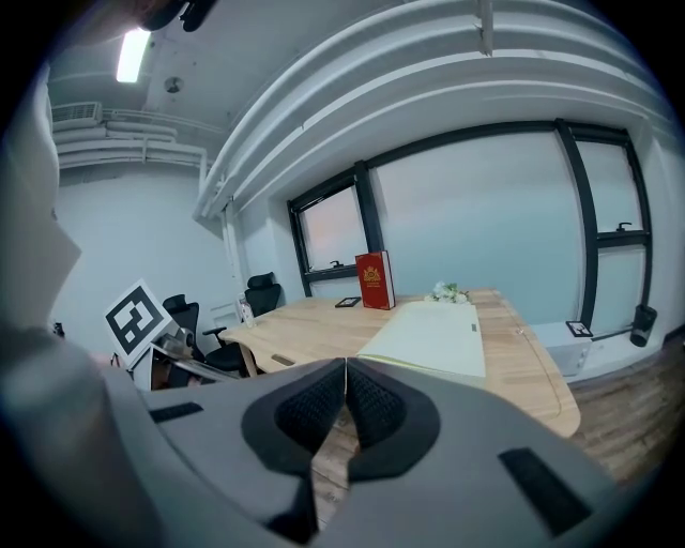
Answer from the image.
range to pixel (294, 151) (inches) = 44.9
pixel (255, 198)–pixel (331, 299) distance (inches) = 58.3
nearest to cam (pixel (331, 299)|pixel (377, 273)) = pixel (377, 273)
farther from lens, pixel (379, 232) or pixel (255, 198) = pixel (255, 198)
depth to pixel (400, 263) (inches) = 49.9
